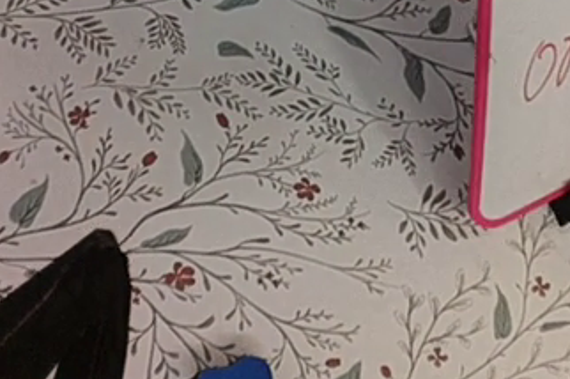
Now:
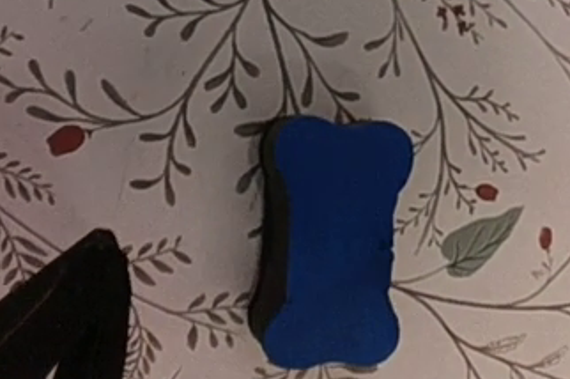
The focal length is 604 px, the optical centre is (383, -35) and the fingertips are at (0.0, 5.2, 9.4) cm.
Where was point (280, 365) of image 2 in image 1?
out of view
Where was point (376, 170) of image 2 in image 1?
out of view
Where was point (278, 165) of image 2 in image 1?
out of view
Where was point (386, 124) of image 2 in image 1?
[248, 358]
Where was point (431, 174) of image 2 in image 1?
[294, 367]
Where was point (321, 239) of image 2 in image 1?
out of view
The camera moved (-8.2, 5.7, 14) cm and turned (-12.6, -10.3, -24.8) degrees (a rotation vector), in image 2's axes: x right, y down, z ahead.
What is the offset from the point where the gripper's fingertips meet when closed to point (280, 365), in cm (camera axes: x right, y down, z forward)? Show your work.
In image 1: out of view, so can't triangulate
Estimated depth ≈ 13.2 cm
Right of the camera ≈ -2.7 cm
Down from the camera ≈ 10.4 cm
Offset = (right, down, depth) - fingertips = (-2.7, 10.4, 13.2) - (0.0, 5.2, 9.4) = (-2.7, 5.2, 3.8) cm
Between the fingers? no
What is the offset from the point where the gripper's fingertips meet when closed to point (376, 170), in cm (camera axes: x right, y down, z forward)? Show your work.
In image 1: out of view, so can't triangulate
Estimated depth ≈ 15.3 cm
Right of the camera ≈ -0.2 cm
Down from the camera ≈ 5.4 cm
Offset = (right, down, depth) - fingertips = (-0.2, 5.4, 15.3) - (0.0, 5.2, 9.4) = (-0.2, 0.2, 5.9) cm
Between the fingers? no
